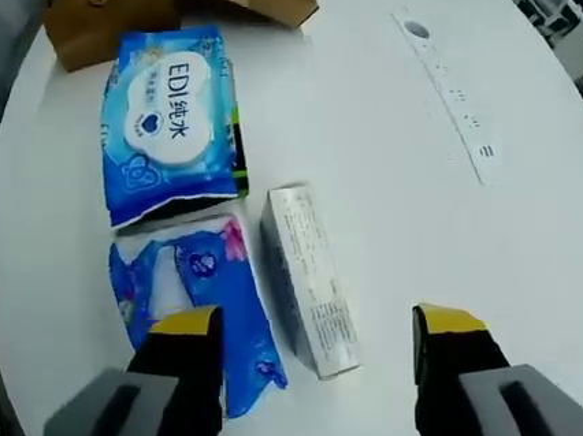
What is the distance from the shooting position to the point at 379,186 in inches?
9.91

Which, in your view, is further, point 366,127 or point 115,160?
point 366,127

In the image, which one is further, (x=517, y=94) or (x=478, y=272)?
(x=517, y=94)

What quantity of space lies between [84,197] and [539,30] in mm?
3551

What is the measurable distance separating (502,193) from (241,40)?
0.356m

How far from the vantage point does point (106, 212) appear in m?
0.211

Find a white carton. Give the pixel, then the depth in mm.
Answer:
(309,278), 161 mm

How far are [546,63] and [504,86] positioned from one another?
32.5cm

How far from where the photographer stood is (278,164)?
9.60 inches

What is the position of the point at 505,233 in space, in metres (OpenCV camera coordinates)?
(0.239, 0.025, 0.260)

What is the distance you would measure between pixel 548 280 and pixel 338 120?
1.093 feet

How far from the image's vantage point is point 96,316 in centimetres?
18.7

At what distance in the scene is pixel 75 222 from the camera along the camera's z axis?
203 mm

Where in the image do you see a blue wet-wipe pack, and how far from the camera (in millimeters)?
[170, 120], 203 millimeters

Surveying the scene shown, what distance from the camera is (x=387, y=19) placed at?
0.329 meters

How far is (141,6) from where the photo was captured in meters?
0.196

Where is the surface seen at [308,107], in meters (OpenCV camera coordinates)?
(0.016, -0.107, 0.264)

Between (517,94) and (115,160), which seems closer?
(115,160)

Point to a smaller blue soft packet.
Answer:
[200,300]

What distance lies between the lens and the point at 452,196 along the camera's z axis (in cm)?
26.1
